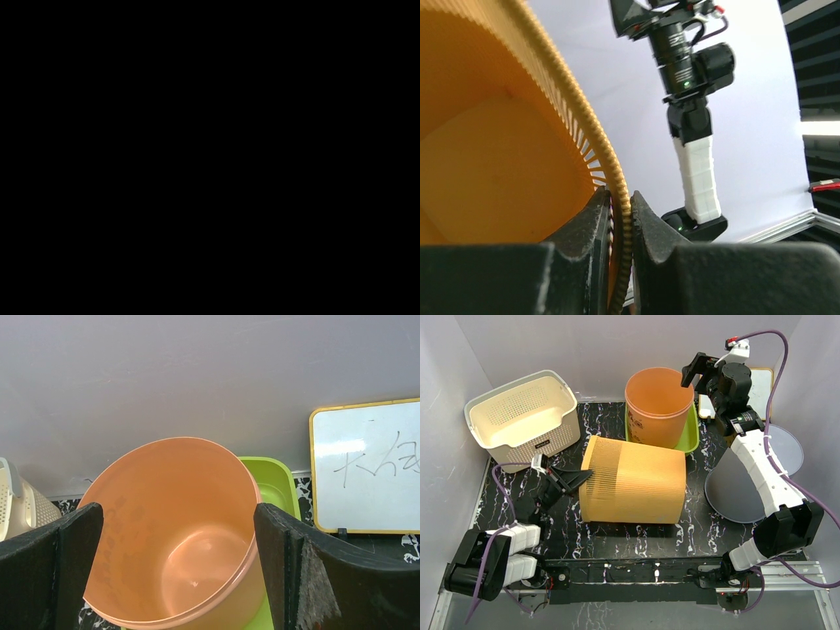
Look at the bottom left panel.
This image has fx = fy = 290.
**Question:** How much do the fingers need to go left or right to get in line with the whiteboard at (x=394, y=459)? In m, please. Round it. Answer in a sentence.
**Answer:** Relative to the jaws, the side-to-side position of the whiteboard at (x=394, y=459) is 0.33 metres right.

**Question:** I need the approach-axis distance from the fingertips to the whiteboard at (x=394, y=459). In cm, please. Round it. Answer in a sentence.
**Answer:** Along the tool axis, the whiteboard at (x=394, y=459) sits beyond the tool tip by 22 centimetres.

